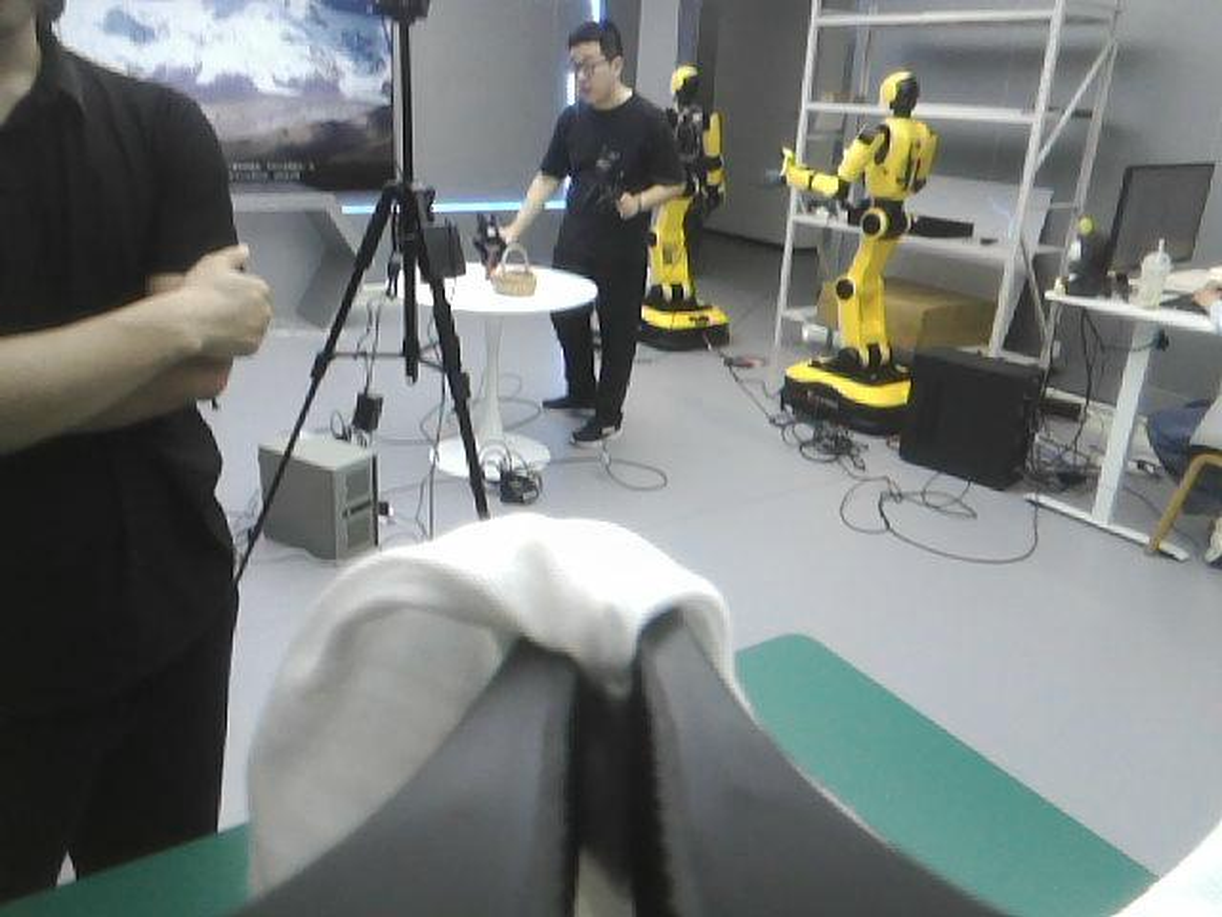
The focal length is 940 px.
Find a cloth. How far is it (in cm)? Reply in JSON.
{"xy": [371, 705], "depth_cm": 11.9}
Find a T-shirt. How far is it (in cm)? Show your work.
Location: (617, 151)
Opposite edges: (601, 111), (628, 260)
Apparent size = sqrt((628 - 601)**2 + (260 - 111)**2) = 151 px
Actual size ~ 47.8 cm
Distance = focal length * actual size / apparent size = 940 * 47.8 / 151 = 297.6 cm
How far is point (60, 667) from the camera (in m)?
0.827
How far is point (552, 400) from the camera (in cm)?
380.5
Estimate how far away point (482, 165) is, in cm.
503.9
